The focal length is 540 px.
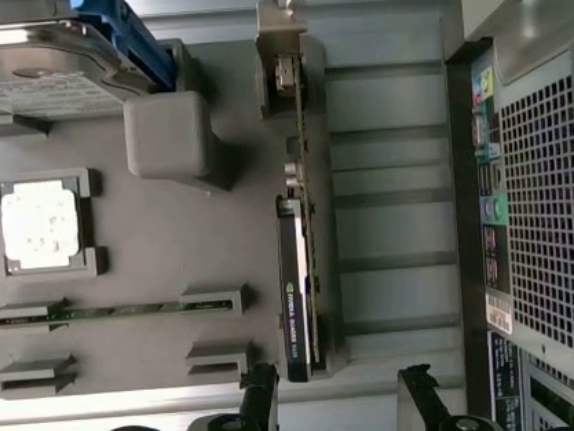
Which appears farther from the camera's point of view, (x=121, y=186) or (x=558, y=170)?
(x=121, y=186)

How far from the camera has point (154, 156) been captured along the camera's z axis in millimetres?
194

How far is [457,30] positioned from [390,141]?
76 mm

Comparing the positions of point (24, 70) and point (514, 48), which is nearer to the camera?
point (24, 70)

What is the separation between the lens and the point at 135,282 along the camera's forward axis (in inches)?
13.26

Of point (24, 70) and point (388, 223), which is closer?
point (24, 70)

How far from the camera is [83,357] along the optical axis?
338 mm

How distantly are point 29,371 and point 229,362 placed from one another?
0.376ft

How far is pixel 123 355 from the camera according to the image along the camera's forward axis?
0.34m

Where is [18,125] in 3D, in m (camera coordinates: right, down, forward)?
(-0.151, -0.050, 0.309)

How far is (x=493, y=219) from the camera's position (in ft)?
0.98

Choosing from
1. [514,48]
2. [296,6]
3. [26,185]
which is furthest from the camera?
[26,185]

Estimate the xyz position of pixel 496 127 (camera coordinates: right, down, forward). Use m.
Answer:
(0.112, -0.047, 0.285)

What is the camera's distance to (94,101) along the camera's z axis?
288 millimetres

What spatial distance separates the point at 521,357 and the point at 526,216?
10.6 centimetres

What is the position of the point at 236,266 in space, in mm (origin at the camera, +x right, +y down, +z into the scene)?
(-31, 31, 335)

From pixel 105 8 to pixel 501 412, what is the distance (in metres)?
0.30

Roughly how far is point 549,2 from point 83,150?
266 mm

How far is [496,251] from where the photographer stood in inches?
11.68

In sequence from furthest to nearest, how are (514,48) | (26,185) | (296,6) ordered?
(26,185)
(514,48)
(296,6)

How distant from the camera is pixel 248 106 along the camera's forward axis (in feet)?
1.09

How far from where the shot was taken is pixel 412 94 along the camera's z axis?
0.33 metres

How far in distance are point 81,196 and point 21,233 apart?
0.04m
